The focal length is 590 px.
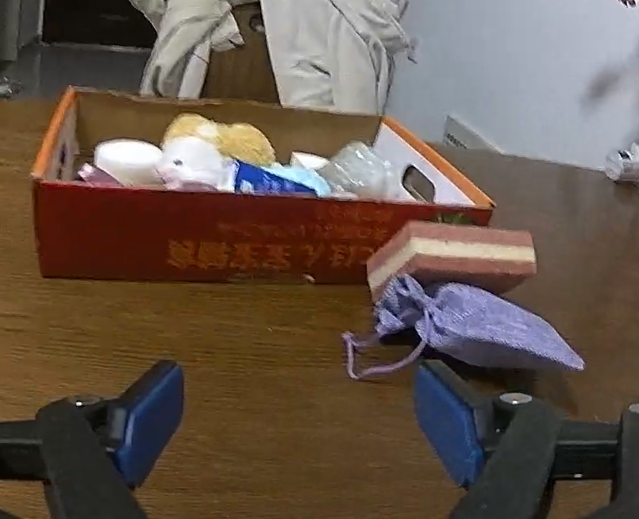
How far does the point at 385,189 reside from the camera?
52.1 cm

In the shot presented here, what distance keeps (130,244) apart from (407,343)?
0.625ft

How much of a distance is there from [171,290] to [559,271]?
1.166 feet

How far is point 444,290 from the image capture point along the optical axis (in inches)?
14.49

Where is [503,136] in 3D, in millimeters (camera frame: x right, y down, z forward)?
(472, -311, 1445)

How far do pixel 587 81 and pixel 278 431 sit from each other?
43.88 inches

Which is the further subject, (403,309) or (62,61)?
(62,61)

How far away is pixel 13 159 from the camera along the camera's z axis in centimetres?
51.5

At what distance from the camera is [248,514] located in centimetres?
24.5

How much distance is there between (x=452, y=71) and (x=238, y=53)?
0.806 metres

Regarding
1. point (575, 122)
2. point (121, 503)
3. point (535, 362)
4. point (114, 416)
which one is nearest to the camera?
point (121, 503)

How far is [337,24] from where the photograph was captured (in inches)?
46.90

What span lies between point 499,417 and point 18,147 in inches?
22.47

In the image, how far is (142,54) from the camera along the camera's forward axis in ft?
14.047

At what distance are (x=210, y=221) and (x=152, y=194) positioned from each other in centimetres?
4.2

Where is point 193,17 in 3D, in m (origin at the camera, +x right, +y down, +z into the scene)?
(-0.259, -0.498, 1.132)

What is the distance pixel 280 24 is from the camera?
1.178 m

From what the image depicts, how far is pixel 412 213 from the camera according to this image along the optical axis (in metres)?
0.413

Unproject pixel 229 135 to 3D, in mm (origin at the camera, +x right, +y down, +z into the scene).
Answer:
(-80, -111, 519)

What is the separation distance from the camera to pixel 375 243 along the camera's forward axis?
41.9 centimetres

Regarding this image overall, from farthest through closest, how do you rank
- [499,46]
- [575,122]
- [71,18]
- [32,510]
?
[71,18]
[499,46]
[575,122]
[32,510]

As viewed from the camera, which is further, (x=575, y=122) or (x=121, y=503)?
(x=575, y=122)

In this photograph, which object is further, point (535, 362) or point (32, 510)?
point (535, 362)
